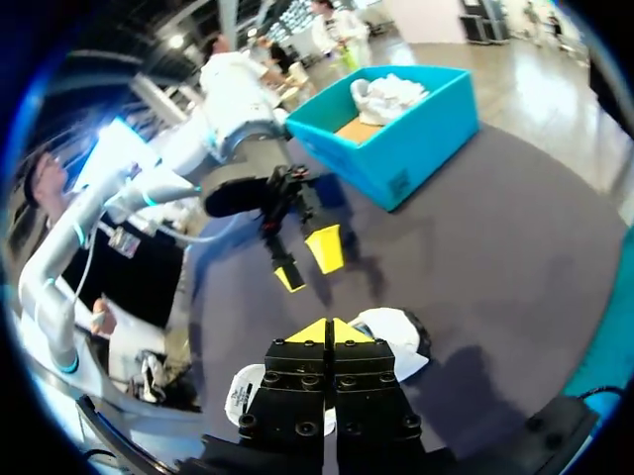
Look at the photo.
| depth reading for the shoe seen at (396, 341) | 160mm |
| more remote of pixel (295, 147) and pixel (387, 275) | pixel (295, 147) |
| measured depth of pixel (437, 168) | 329mm |
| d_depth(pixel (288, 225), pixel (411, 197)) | 133mm |
